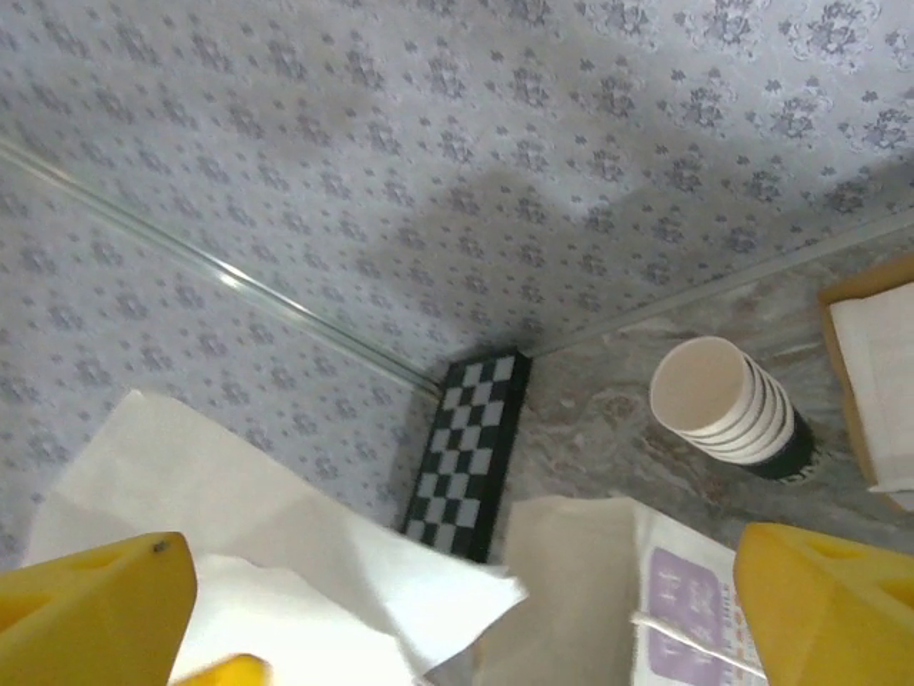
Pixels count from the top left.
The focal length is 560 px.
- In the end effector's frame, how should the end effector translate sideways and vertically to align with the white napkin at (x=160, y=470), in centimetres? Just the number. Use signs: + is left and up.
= (+10.8, -5.5)
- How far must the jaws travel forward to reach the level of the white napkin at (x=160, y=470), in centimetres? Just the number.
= 9.2
